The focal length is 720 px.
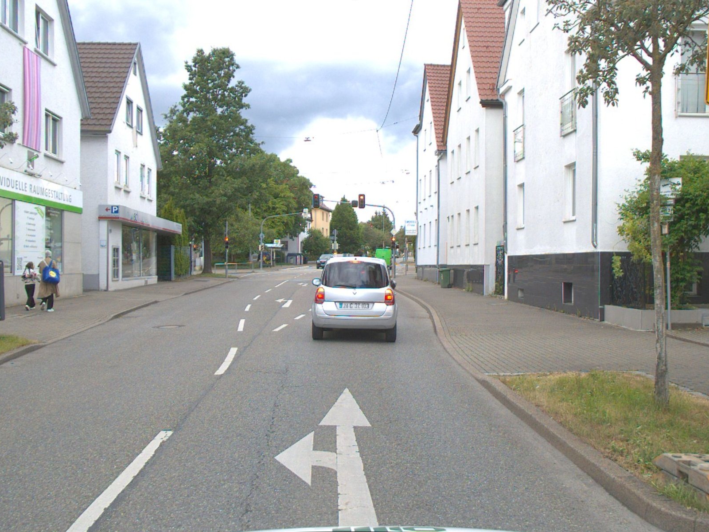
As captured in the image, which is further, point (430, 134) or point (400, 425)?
point (430, 134)

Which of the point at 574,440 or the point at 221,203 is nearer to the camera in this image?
the point at 574,440

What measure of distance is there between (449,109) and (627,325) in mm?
22284

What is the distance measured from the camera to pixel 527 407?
7259mm

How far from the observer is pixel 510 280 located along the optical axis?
2502 centimetres

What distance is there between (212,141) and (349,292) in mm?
44731

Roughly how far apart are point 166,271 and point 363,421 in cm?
3978

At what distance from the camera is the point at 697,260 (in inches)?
591

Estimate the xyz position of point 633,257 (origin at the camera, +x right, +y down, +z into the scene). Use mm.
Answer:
(5722, -173, 14708)

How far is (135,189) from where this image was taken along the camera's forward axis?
35.5m

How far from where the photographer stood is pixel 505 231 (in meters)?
25.0

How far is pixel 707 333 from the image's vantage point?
1402 cm

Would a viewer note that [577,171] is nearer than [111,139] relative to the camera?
Yes

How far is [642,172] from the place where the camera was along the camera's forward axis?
16724mm

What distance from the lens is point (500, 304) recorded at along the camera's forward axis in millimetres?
22790

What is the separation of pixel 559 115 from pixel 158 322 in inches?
472

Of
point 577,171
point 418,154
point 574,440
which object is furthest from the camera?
point 418,154

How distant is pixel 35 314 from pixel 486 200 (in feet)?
55.1

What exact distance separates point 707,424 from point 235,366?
20.2 ft

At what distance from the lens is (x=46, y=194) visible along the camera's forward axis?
77.8 ft

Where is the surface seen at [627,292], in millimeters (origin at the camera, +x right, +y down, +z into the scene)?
(6311, 583, 16568)

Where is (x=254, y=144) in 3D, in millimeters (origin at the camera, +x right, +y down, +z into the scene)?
(-8875, -10296, 63376)

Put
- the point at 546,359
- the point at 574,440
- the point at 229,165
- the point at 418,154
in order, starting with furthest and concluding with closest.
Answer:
1. the point at 229,165
2. the point at 418,154
3. the point at 546,359
4. the point at 574,440
